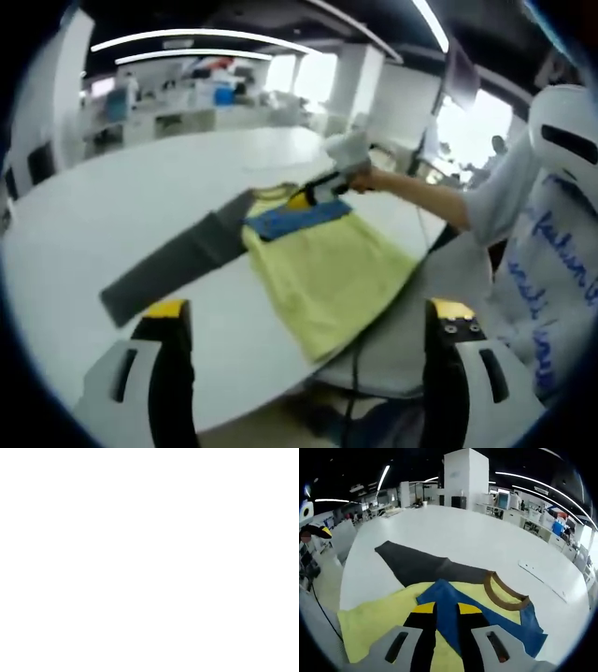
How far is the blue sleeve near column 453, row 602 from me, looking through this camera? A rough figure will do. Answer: roughly 8 inches
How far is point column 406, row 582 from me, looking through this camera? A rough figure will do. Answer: roughly 9 inches
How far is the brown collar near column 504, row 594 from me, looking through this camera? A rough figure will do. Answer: roughly 8 inches
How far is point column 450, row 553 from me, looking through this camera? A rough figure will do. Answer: roughly 13 inches
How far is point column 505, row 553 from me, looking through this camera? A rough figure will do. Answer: roughly 13 inches
